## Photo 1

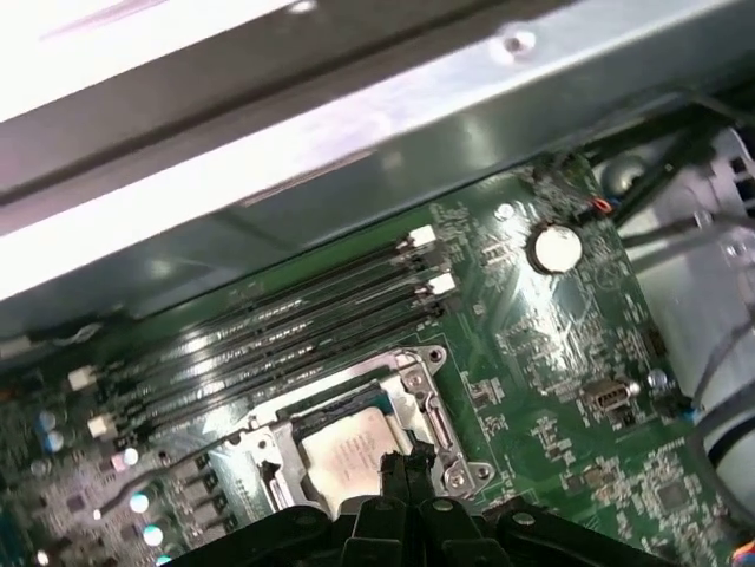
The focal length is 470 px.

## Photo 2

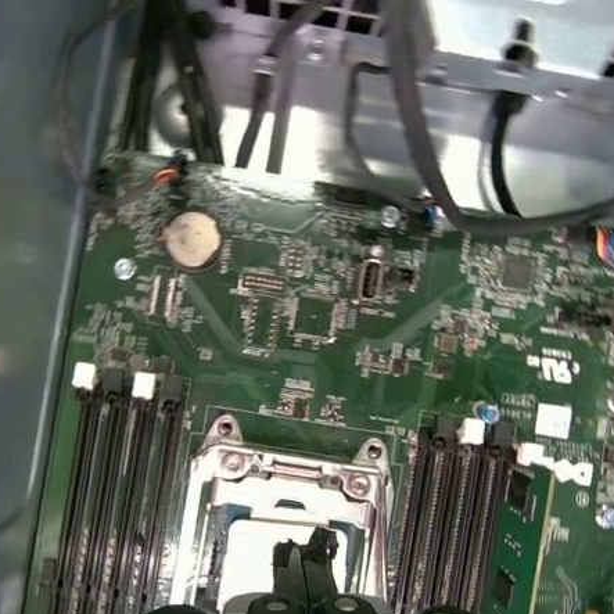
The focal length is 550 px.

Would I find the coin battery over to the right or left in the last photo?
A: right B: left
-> B
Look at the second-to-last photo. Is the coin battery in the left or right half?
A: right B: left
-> A
